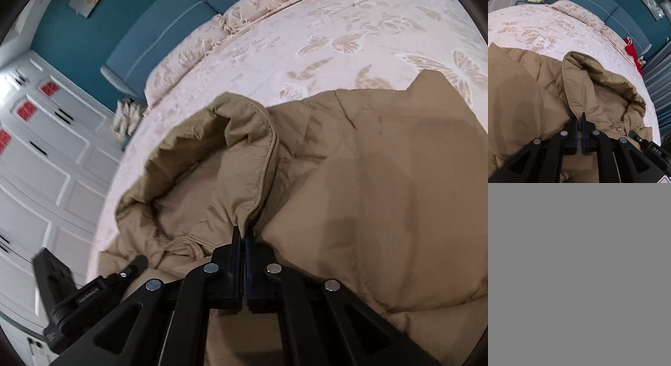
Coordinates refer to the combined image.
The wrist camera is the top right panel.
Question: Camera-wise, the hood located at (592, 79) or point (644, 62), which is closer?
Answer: the hood located at (592, 79)

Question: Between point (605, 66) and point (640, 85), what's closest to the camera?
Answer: point (605, 66)

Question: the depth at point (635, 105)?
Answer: 20.8 cm

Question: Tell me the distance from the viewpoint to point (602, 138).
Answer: 6.4 cm

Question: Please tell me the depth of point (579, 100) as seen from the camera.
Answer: 12.3 cm

